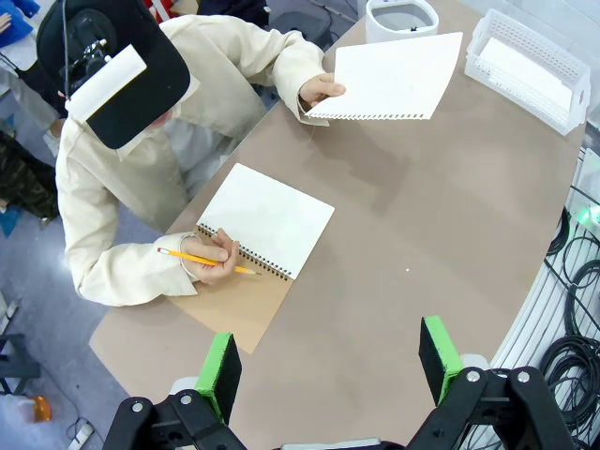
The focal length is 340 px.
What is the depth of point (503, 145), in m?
0.565
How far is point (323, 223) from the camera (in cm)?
56.6
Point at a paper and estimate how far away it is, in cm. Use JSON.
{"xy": [277, 222], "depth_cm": 57.8}
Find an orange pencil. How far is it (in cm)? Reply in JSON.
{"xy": [161, 250], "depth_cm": 51.3}
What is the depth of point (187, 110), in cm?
59.4
